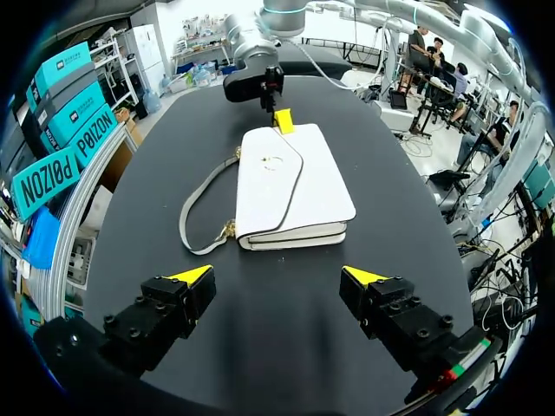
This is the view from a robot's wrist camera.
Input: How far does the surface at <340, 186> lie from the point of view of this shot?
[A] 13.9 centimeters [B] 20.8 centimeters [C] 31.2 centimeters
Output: B
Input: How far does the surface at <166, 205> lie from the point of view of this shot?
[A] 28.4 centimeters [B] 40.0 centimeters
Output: A
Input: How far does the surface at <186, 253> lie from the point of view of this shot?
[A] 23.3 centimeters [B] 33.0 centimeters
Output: A
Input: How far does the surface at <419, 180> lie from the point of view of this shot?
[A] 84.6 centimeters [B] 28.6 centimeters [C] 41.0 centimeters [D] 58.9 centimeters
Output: B
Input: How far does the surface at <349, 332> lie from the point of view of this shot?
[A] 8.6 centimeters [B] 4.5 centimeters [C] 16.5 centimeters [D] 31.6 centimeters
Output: C
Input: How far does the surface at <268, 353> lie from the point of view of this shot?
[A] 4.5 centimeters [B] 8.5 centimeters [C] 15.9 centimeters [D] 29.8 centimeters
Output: C
